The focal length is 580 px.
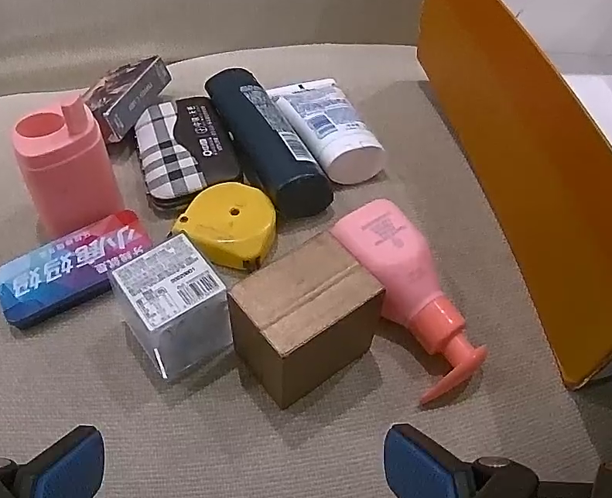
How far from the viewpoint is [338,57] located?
0.480m

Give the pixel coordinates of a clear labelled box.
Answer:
(172, 305)

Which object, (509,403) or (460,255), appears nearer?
(509,403)

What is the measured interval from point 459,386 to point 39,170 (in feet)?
0.791

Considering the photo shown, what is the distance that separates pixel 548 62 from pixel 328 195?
14.4 centimetres

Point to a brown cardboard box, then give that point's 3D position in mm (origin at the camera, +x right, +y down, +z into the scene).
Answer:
[303, 315], at (-1, 26, 230)

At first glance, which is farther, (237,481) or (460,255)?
(460,255)

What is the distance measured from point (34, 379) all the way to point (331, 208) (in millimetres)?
192

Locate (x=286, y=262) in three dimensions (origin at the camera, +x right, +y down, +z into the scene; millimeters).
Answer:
(-8, 6, 246)

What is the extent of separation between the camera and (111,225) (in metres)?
0.309

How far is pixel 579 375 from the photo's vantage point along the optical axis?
0.863 ft

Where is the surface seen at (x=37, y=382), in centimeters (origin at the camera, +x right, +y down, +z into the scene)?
(-13.4, 6.6, 26.2)

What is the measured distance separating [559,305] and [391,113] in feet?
0.644

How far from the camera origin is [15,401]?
254 millimetres

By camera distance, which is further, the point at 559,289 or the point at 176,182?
the point at 176,182

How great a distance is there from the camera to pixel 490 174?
0.344 m

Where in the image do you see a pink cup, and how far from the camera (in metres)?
(67,164), 0.280 metres

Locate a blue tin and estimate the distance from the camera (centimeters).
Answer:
(71, 270), 28.8 centimeters

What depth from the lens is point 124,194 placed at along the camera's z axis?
34.8 centimetres

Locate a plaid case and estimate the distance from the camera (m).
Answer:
(176, 152), 0.343 m

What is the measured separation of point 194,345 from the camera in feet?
0.849

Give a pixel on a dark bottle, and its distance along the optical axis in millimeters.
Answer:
[268, 141], 334 millimeters

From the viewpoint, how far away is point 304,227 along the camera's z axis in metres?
0.331
